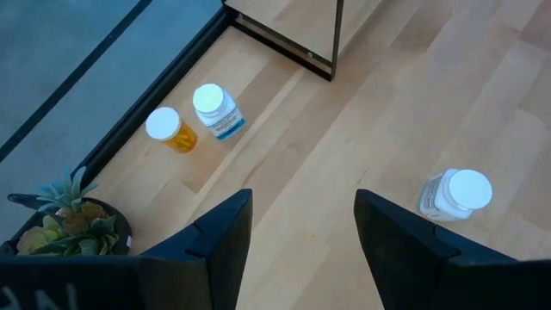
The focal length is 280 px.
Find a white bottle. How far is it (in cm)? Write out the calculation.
Pixel: (456, 194)
Edges: (455, 169), (455, 220)
Size in pixels = 220 - 169 = 51 px
True size ≈ 5.3 cm
Depth = focal length * true size / size in pixels = 280 * 5.3 / 51 = 29.1 cm
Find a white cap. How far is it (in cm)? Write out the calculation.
Pixel: (164, 123)
Edges: (145, 124), (180, 124)
Size in pixels = 180 - 145 = 35 px
True size ≈ 4.6 cm
Depth = focal length * true size / size in pixels = 280 * 4.6 / 35 = 36.8 cm
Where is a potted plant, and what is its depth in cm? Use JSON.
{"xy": [77, 227], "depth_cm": 29.3}
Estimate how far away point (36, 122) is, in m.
1.50
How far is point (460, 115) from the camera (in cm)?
37.5
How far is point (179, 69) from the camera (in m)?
0.44
